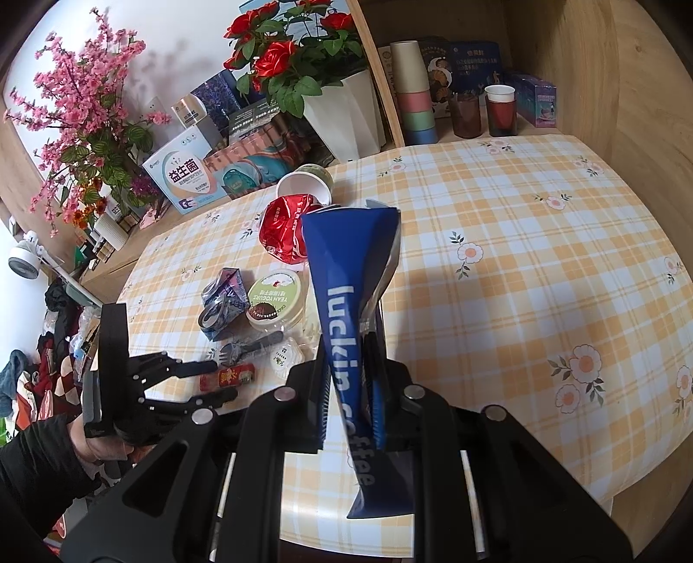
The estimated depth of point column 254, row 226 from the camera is 464mm.
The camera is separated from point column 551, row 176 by 308mm.
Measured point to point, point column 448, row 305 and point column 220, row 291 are 301mm apart.
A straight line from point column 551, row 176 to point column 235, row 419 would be 475mm long.
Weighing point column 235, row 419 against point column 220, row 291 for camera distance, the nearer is point column 235, row 419.
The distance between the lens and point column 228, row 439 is 65mm.
